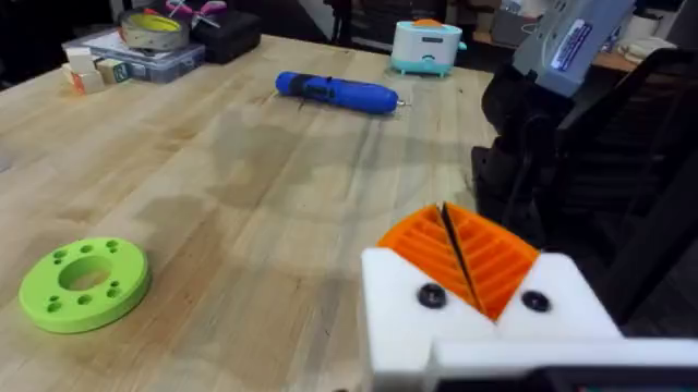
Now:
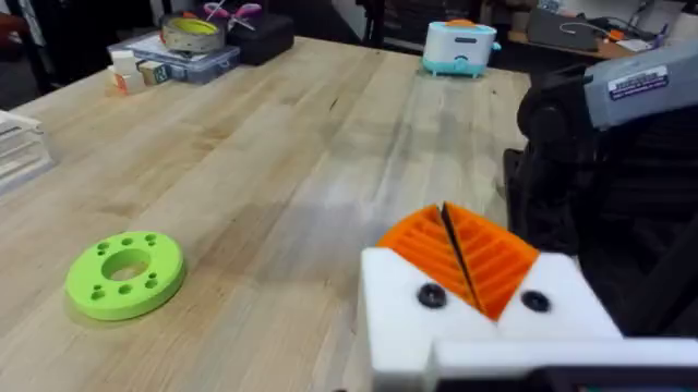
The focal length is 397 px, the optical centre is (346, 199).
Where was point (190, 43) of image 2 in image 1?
[152, 40]
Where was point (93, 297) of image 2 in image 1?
[49, 309]
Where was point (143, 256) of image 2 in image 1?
[104, 264]
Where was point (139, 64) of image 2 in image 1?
[96, 62]
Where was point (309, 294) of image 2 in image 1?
[281, 297]
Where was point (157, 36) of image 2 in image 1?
[116, 33]
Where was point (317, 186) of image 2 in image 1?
[288, 187]
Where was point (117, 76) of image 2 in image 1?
[73, 75]
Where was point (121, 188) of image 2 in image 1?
[79, 193]
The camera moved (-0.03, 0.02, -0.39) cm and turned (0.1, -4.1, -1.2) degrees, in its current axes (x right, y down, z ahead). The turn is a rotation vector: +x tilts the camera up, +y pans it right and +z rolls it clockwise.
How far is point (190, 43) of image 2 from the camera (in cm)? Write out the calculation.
Match in image 1: (152, 40)
Lens distortion: small
With the camera's turn undone = (152, 40) rotated by (-0.1, 4.1, 1.2) degrees = (189, 42)
Parallax in x = 189 - 190 = -1 px, too small to triangulate
Depth by eye ≈ 68.8 cm
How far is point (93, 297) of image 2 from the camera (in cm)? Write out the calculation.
Match in image 1: (49, 309)
Lens distortion: small
With the camera's turn undone = (49, 309) rotated by (-0.1, 4.1, 1.2) degrees = (89, 299)
Parallax in x = 89 - 93 = -4 px, too small to triangulate
Depth by eye ≈ 31.0 cm
